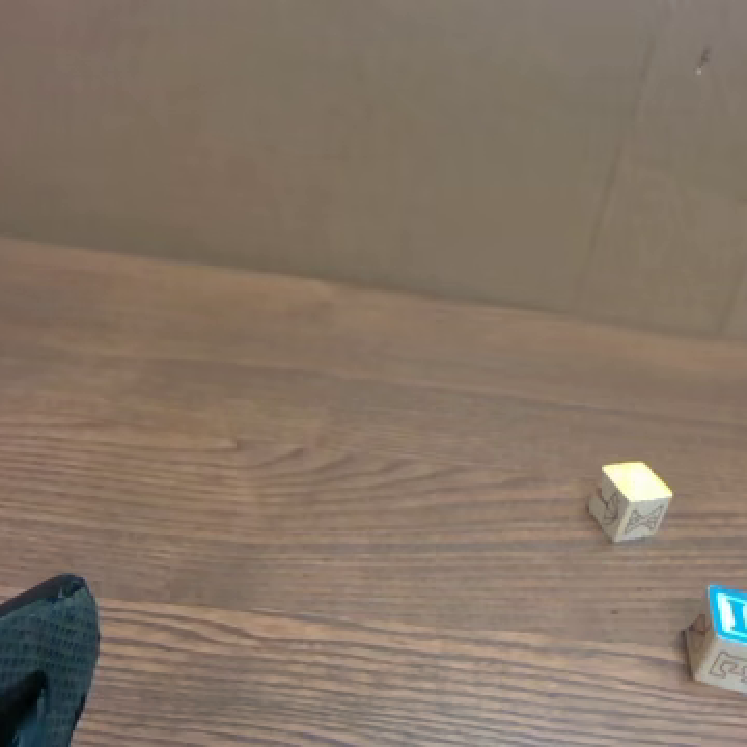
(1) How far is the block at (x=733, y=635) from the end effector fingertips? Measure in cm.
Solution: About 24.3 cm.
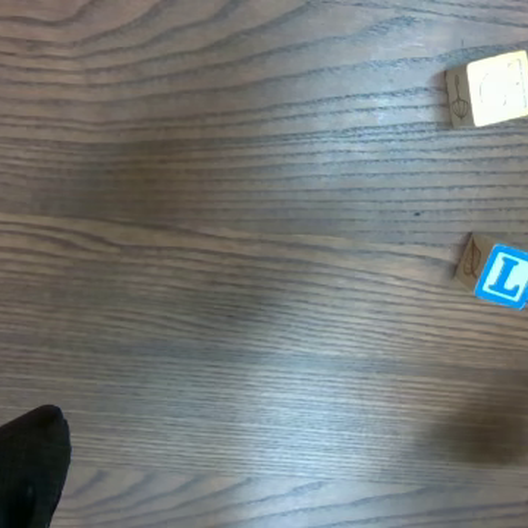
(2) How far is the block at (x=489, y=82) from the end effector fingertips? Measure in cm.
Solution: About 19.5 cm.
